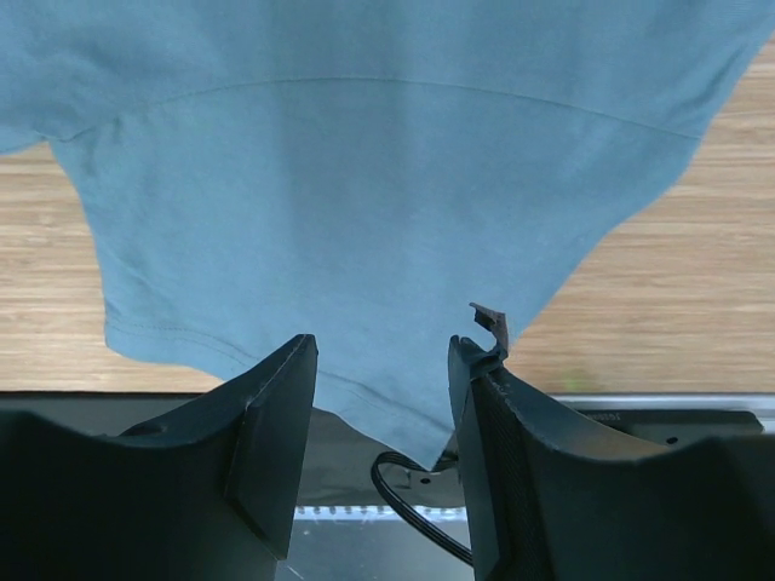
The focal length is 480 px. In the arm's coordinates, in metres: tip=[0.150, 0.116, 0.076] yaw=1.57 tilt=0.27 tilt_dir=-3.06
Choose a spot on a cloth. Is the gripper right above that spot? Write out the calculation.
Cloth: at (340, 170)
Where the gripper would land: (386, 242)
Error right in the image ≈ -0.018 m
Error up in the image ≈ 0.032 m
Image right, in the arm's axes = (cos(yaw), sin(yaw)) = (cos(1.57), sin(1.57)) = (0.001, 1.000)
Image up, in the arm's axes = (-sin(yaw), cos(yaw)) = (-1.000, 0.001)
Move = error right * image right + error up * image up = -0.018 * (0.001, 1.000) + 0.032 * (-1.000, 0.001) = (-0.032, -0.018) m
New position = tip + move = (0.150, 0.116) + (-0.032, -0.018) = (0.118, 0.098) m
Length of the move = sqrt((-0.032)^2 + (-0.018)^2) = 0.037 m
Lined up (within 0.02 m)? 0.037 >= 0.02, so no
